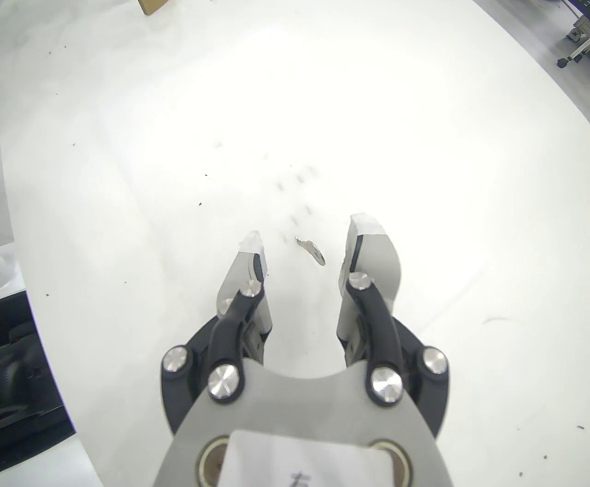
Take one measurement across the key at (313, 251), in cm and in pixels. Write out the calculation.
True size ≈ 2.5 cm
Endpoints: (301, 239), (325, 262)
Size in the image = √((325 − 301)² + (262 − 239)²) = 33 px
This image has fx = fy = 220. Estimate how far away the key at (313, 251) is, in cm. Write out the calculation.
Depth = focal length × true size ÷ size in the image = 220 × 2.5 ÷ 33 = 16.7 cm
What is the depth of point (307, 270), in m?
0.164
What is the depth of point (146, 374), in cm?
14.0
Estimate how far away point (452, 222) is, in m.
0.183
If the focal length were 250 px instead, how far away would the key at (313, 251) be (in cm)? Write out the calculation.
Depth = focal length × true size ÷ size in the image = 250 × 2.5 ÷ 33 = 18.9 cm
